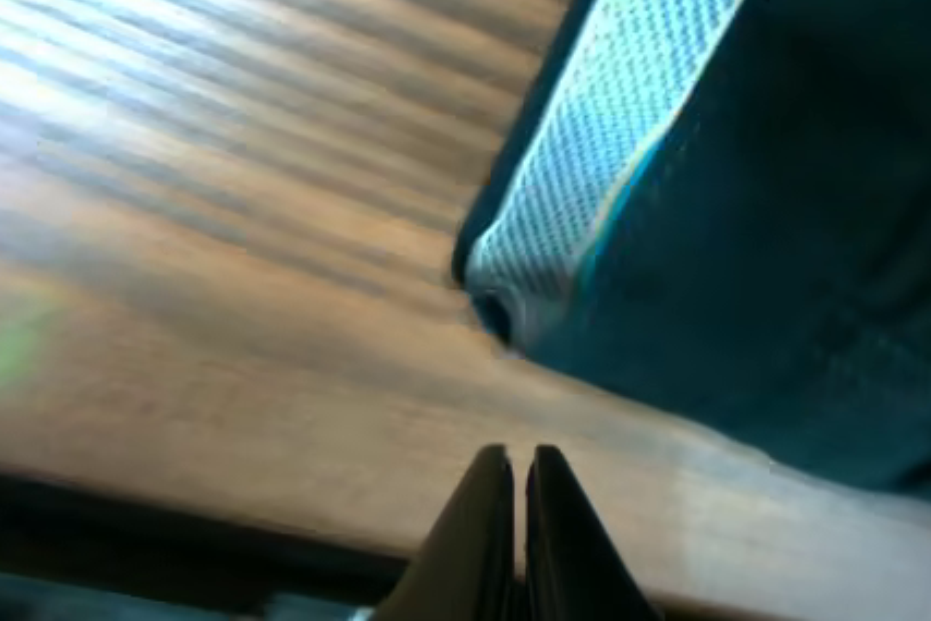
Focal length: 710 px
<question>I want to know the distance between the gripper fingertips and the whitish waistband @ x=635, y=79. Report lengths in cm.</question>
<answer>5.9</answer>
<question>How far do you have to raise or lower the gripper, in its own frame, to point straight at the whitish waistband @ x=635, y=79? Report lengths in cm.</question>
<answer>up: 4.7</answer>
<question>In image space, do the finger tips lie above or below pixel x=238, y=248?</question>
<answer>below</answer>
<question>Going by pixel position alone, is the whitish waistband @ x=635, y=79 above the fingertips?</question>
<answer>yes</answer>
